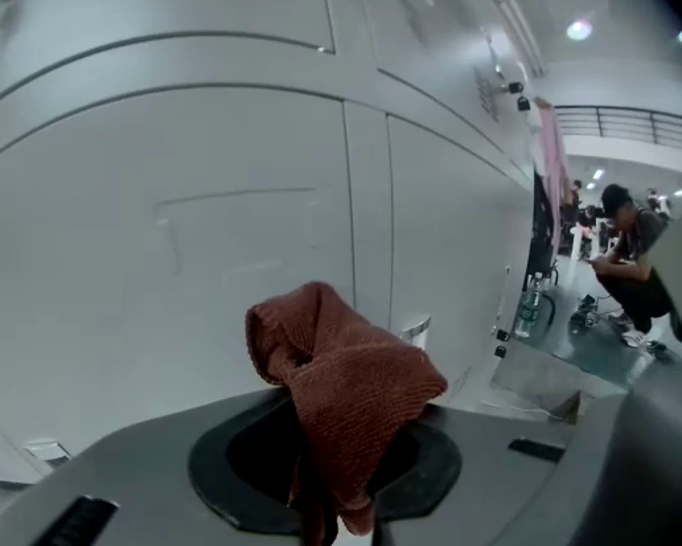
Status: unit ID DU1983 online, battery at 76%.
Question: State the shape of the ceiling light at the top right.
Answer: Round.

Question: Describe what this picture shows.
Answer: A gripper holds a brown cloth in front of pale grey cabinet doors, while a person in a dark cap crouches on the right in a large indoor space.

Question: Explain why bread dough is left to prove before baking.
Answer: Proving gives the yeast time to produce gas, which makes the dough rise and the bread lighter.

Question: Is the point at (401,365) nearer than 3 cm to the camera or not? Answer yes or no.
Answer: No

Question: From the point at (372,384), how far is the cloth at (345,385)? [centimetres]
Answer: Around 1.0 cm

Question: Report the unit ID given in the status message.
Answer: The unit ID is DU1983.

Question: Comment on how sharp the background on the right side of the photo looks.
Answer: The background on the right looks soft and lacks fine detail.

